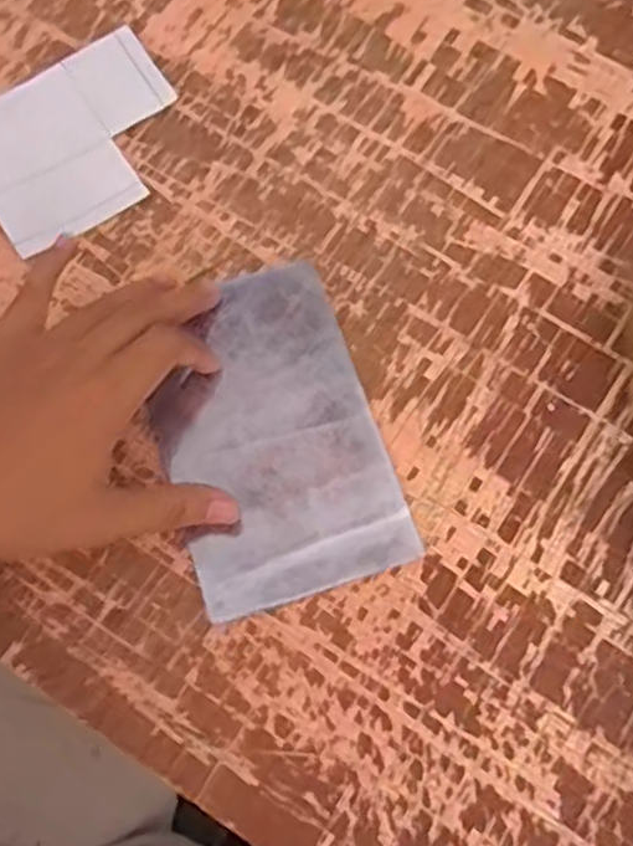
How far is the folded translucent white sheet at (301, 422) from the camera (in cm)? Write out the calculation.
Opposite edges: (224, 283), (330, 590)
Real size ≈ 16.4 cm
Size in pixels = √((330 - 224)² + (590 - 283)²) = 325 px
Focal length ≈ 790 px
Depth = focal length · real size / size in pixels = 790 · 16.4 / 325 = 39.9 cm
